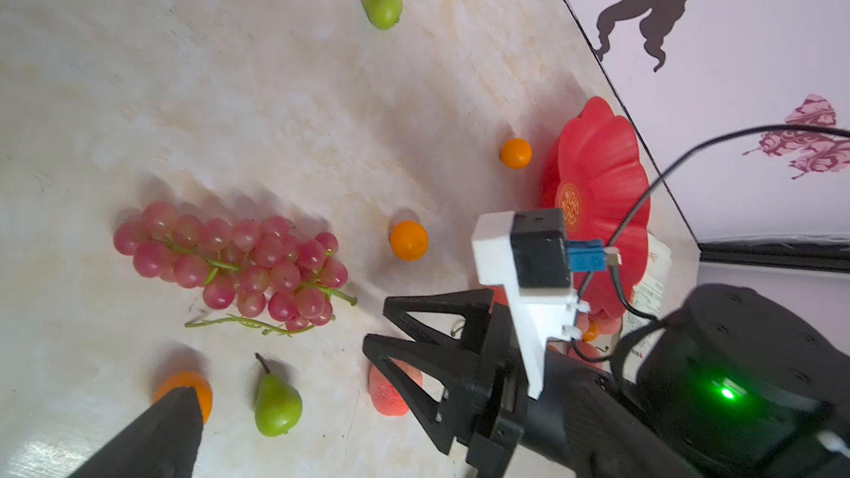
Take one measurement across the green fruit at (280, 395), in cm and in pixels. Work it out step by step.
True size ≈ 2.8 cm
Edges: (257, 395), (299, 395)
Size in the image = 299 - 257 = 42 px
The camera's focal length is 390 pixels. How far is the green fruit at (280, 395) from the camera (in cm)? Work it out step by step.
Depth = focal length · true size / size in the image = 390 · 2.8 / 42 = 26.0 cm
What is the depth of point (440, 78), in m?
0.39
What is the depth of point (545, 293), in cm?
19.9
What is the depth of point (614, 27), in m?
0.59
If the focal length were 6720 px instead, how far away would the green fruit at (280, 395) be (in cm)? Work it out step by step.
Depth = focal length · true size / size in the image = 6720 · 2.8 / 42 = 448.0 cm
